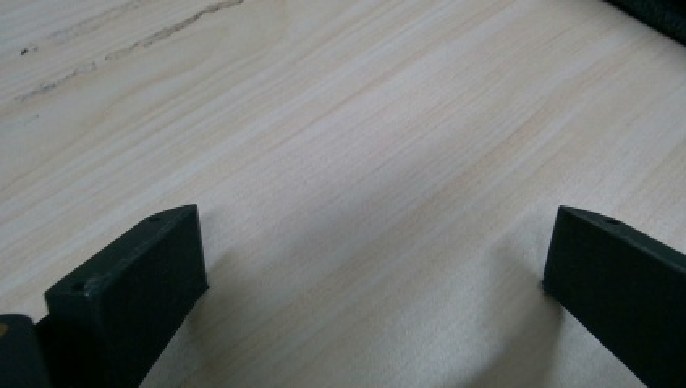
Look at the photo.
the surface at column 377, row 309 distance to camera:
9.3 centimetres
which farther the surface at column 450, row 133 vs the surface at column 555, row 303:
The surface at column 450, row 133
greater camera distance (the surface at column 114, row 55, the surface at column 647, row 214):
The surface at column 114, row 55
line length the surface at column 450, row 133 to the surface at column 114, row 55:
13.2 centimetres
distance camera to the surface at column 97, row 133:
11.9 centimetres
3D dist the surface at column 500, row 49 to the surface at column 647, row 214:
7.6 centimetres
